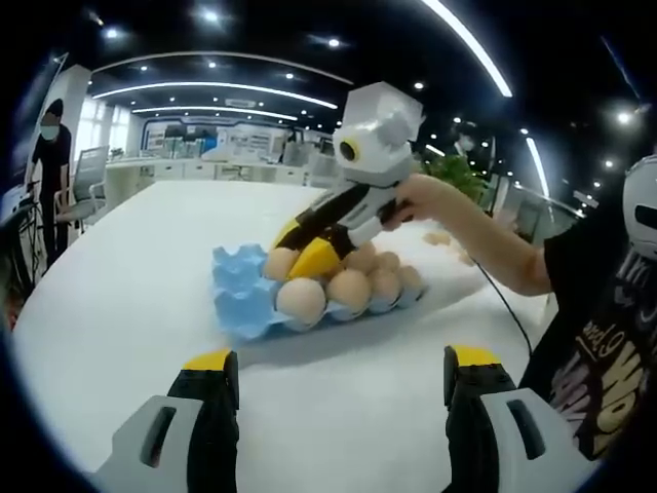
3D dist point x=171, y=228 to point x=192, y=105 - 546.0 cm
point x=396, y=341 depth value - 20.3 cm
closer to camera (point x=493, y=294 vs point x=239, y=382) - point x=239, y=382
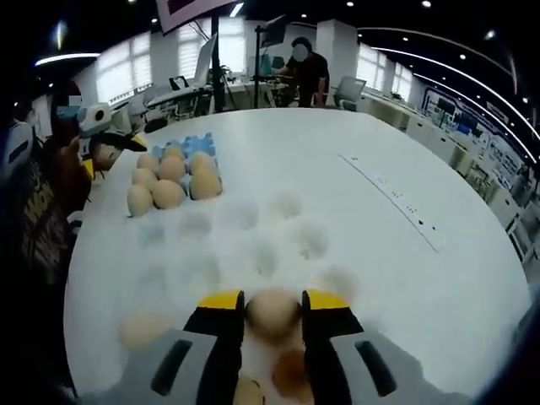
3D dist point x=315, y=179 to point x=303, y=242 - 14.2 cm
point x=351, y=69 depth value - 300.6 cm
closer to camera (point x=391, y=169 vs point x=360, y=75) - point x=391, y=169
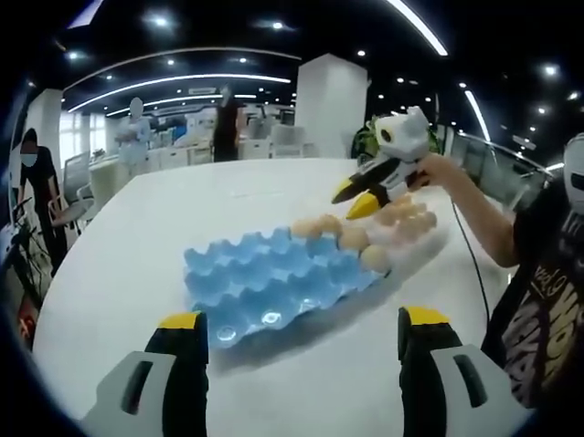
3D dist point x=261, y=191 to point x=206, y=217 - 20.8 cm
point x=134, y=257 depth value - 23.4 cm
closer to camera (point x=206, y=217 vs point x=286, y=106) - point x=206, y=217
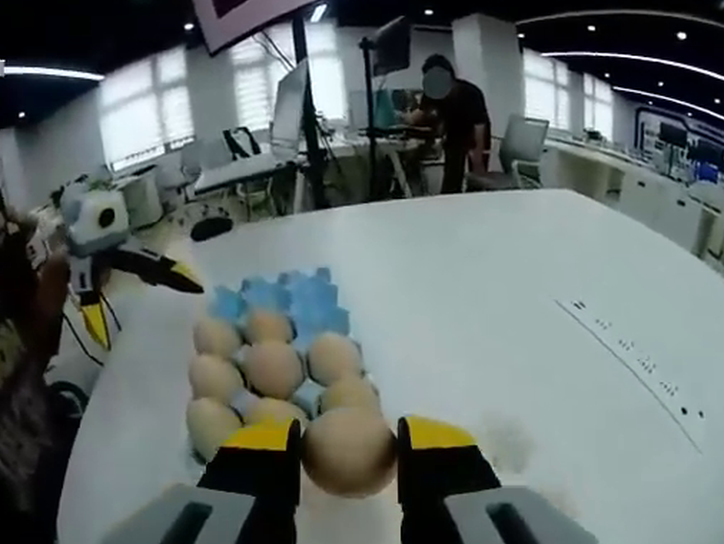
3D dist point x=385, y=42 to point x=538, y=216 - 149.4 cm
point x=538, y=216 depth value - 59.5 cm
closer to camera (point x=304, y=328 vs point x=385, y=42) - point x=304, y=328
